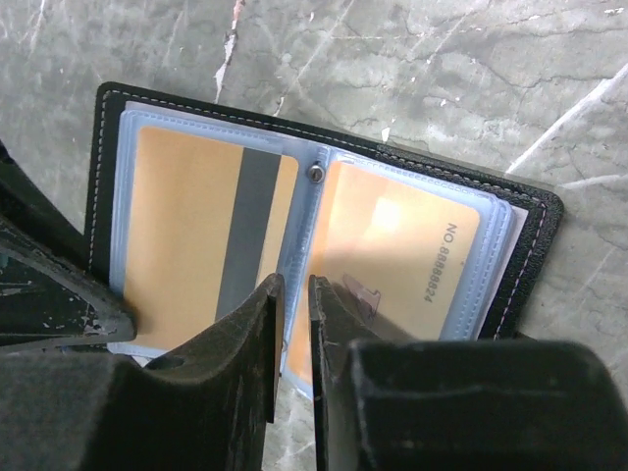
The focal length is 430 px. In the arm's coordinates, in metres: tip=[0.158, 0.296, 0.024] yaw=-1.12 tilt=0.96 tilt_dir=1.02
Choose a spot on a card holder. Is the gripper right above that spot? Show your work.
Card holder: pixel (239, 195)
Where the gripper would land: (325, 278)
Error right in the picture ≈ -0.016 m
Error up in the picture ≈ 0.032 m
Picture right, in the arm's axes = (cos(yaw), sin(yaw)) = (cos(-1.12), sin(-1.12)) = (0.436, -0.900)
Picture up, in the arm's axes = (-sin(yaw), cos(yaw)) = (0.900, 0.436)
Move = error right × picture right + error up × picture up = -0.016 × (0.436, -0.900) + 0.032 × (0.900, 0.436) = (0.022, 0.028) m
Target = tip + move = (0.158, 0.296) + (0.022, 0.028) = (0.180, 0.324) m
Length of the move = √(0.022² + 0.028²) = 0.036 m
Lined up (within 0.02 m)? 0.036 ≥ 0.02, so no
